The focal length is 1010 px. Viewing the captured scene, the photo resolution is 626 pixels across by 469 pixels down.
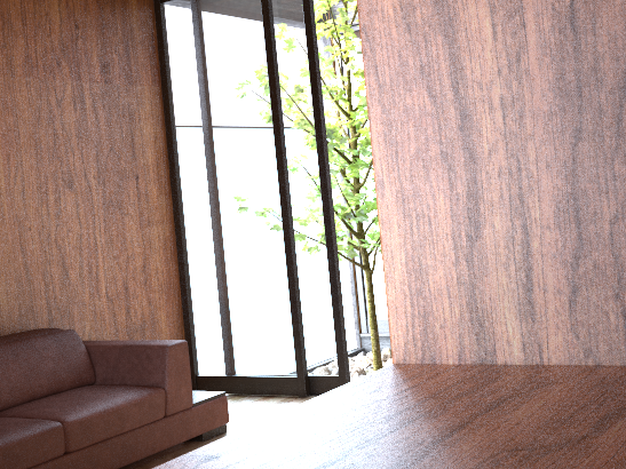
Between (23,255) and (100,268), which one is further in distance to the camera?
(100,268)

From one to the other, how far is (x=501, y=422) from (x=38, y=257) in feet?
14.7

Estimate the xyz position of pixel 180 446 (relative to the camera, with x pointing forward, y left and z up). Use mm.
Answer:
(4565, 593, -943)

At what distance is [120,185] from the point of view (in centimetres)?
538

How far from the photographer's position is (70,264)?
5.03 meters

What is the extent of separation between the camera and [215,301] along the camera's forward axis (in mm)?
5673

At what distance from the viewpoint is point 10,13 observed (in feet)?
15.6

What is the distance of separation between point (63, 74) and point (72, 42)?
192 millimetres

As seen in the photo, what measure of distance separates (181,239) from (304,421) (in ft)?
16.8

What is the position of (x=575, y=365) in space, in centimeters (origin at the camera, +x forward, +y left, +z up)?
(77, -19, -10)

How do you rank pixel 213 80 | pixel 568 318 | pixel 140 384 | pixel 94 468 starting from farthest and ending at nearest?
pixel 213 80 > pixel 140 384 > pixel 94 468 > pixel 568 318

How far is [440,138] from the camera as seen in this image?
81 centimetres

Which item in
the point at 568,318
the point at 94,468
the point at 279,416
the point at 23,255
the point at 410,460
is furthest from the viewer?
the point at 23,255

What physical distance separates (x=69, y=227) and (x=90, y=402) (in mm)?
1218

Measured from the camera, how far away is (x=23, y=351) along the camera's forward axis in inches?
170

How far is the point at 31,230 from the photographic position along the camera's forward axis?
4.82 metres

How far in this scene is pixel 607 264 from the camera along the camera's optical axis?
752 millimetres

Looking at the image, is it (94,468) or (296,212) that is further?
(296,212)

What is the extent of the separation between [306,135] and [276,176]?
0.90 feet

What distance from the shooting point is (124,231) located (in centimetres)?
539

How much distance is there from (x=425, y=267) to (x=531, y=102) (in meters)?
0.16

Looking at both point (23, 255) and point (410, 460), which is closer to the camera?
point (410, 460)

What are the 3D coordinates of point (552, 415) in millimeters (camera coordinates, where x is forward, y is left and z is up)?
(618, -142, -107)
